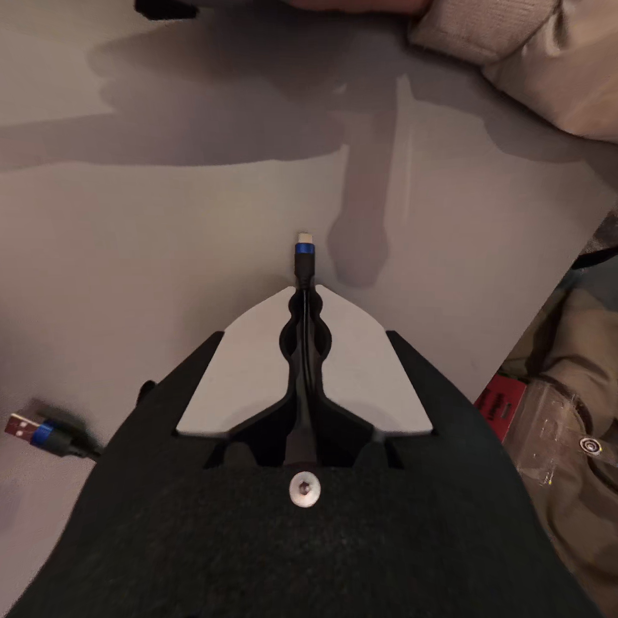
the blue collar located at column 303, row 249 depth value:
13.7 centimetres.
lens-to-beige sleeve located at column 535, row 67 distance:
14.1 centimetres.
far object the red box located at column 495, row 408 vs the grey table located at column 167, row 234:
The red box.
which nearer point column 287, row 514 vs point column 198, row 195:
Point column 287, row 514.
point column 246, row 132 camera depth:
15.0 centimetres.
